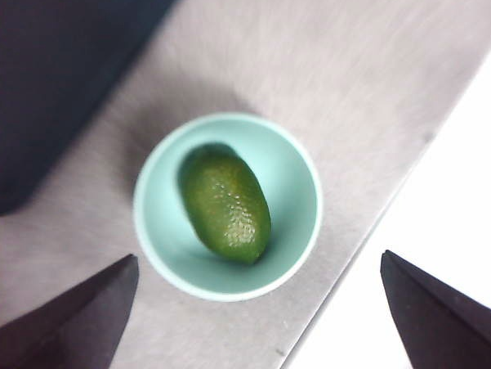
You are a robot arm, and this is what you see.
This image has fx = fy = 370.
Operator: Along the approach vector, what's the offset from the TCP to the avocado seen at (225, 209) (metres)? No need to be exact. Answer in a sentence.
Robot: The along-axis distance from the fingertips to the avocado seen at (225, 209) works out to 0.12 m.
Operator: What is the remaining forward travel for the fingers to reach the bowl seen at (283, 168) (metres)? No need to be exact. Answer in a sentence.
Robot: Only counting the approach direction, the bowl seen at (283, 168) is forward of the fingertip plane by 0.15 m.
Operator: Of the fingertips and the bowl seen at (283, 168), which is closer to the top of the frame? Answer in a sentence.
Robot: The bowl seen at (283, 168) is closer to the top edge than the fingertips.
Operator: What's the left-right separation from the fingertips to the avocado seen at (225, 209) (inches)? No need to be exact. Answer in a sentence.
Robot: Measured sideways from the fingers, the position of the avocado seen at (225, 209) is 1 in left.
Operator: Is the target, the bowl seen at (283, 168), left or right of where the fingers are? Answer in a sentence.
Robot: Compared with the jaws, the bowl seen at (283, 168) is off to the right.
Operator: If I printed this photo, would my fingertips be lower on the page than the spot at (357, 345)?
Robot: No.
